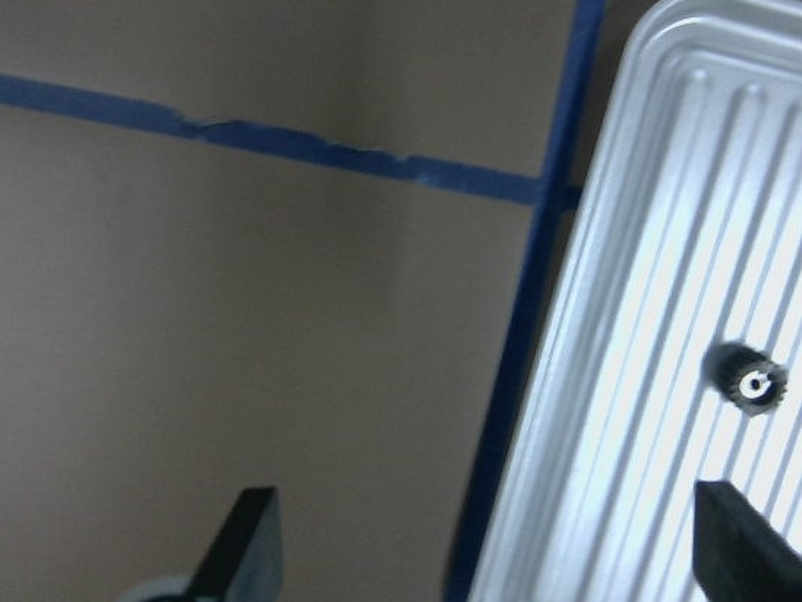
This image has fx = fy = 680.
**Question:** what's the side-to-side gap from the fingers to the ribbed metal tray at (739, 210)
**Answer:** right by 10 centimeters

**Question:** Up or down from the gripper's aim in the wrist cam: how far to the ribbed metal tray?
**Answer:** up by 6 centimeters

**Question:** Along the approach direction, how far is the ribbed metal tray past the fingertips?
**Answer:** 9 centimeters

